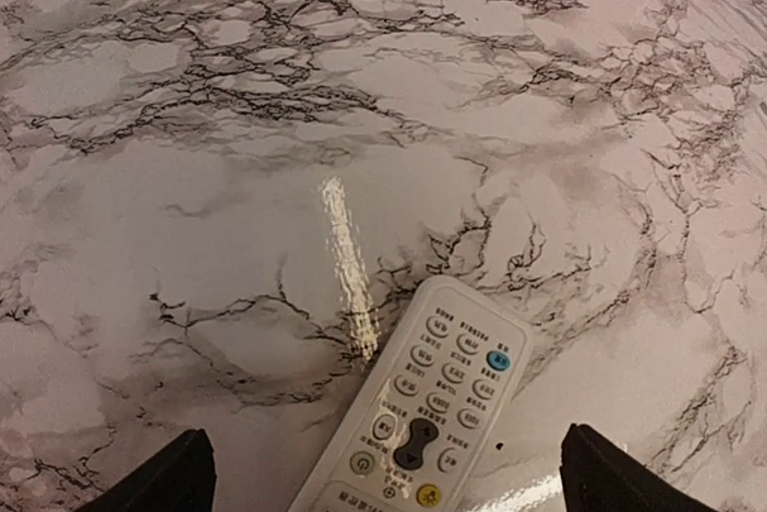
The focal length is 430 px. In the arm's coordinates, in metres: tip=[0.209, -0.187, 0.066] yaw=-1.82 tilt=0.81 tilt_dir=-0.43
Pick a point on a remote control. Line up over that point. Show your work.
Remote control: pixel (391, 473)
Spot straight below the gripper: (366, 443)
Offset right in the image ≈ 0.008 m
Offset up in the image ≈ -0.011 m
Image right, in the arm's axes = (cos(yaw), sin(yaw)) = (cos(-1.82), sin(-1.82)) = (-0.247, -0.969)
Image up, in the arm's axes = (-sin(yaw), cos(yaw)) = (0.969, -0.247)
Move = offset right * image right + offset up * image up = 0.008 * (-0.247, -0.969) + (-0.011) * (0.969, -0.247) = (-0.013, -0.005) m
Target = tip + move = (0.209, -0.187) + (-0.013, -0.005) = (0.196, -0.192) m
Length of the move = sqrt((-0.013)^2 + (-0.005)^2) = 0.014 m
Lined up before the move (within 0.02 m)? 0.014 < 0.02, so yes
